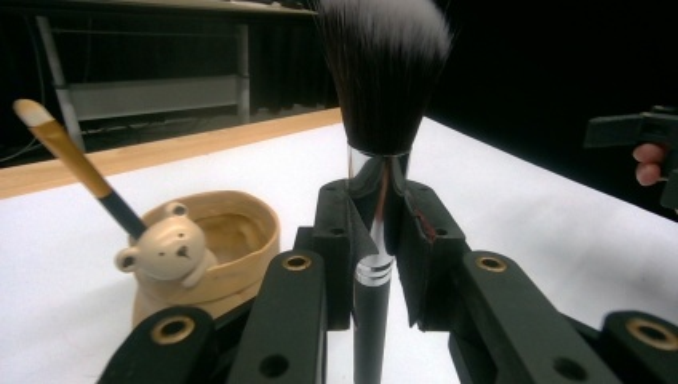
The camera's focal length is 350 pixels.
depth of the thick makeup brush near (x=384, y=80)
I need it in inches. 3.0 in from the camera.
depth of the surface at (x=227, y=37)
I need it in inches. 65.3 in from the camera.
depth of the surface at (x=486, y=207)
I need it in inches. 15.8 in from the camera.
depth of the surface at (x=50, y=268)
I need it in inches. 9.6 in from the camera.
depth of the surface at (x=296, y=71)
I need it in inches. 91.7 in from the camera.
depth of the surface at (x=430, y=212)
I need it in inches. 3.4 in from the camera.
